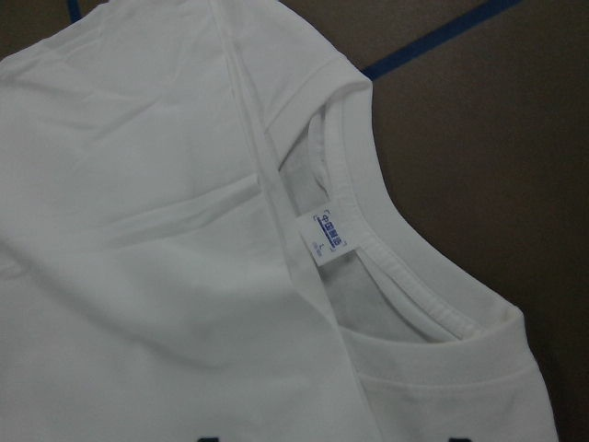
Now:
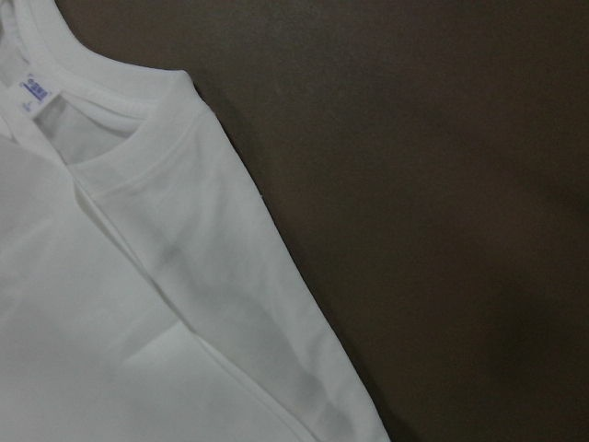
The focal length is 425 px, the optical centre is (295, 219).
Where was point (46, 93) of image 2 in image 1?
[340, 240]
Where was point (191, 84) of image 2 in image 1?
[524, 331]
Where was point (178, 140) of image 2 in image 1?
[486, 379]
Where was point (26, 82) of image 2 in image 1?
[320, 217]
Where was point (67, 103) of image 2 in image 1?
[359, 260]
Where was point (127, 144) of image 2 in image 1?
[422, 348]
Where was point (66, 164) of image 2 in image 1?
[340, 325]
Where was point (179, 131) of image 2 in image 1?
[491, 370]
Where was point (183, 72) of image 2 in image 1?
[520, 312]
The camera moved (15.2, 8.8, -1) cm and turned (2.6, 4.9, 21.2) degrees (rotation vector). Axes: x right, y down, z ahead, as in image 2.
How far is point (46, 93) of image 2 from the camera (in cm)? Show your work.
Match in image 1: (340, 240)
Lens distortion: small
Corrected for the turn = (340, 240) rotated by (-2.6, -4.9, -21.2) degrees = (312, 248)
Shift in x = 312 - 46 = 266 px
Pixels from centre = 312 - 295 = 17 px
Depth = (focal length * move right - pixels from centre * move ahead) / shift = (425 * 15.2 - 17 * (-1)) / 266 = (6460 - (-17)) / 266 = 6477 / 266 = 24.3 cm
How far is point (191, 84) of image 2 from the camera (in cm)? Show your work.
Match in image 1: (524, 331)
Lens distortion: small
Corrected for the turn = (524, 331) rotated by (-2.6, -4.9, -21.2) degrees = (508, 265)
Shift in x = 508 - 191 = 317 px
Pixels from centre = 508 - 295 = 213 px
Depth = (focal length * move right - pixels from centre * move ahead) / shift = (425 * 15.2 - 213 * (-1)) / 317 = (6460 - (-213)) / 317 = 6673 / 317 = 21.1 cm
